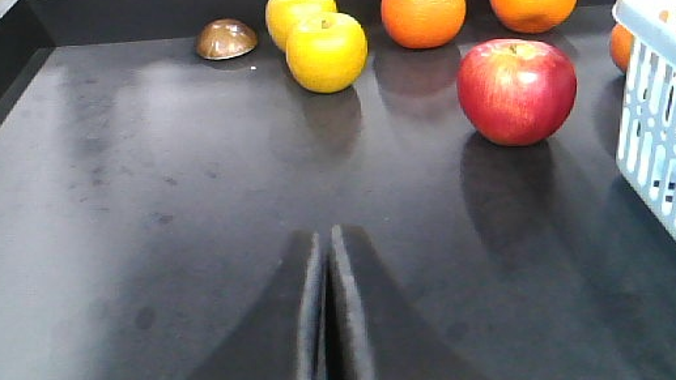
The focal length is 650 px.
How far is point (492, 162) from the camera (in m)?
0.543
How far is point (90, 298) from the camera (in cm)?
43.6
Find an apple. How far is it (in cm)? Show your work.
Pixel: (515, 84)
Opposite edges: (458, 92), (575, 92)
Span in pixels = 575 - 458 = 117 px
Actual span ≈ 9.4 cm
Distance from the camera = focal length * actual span / span in pixels = 650 * 9.4 / 117 = 52.2 cm
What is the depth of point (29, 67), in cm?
73.5
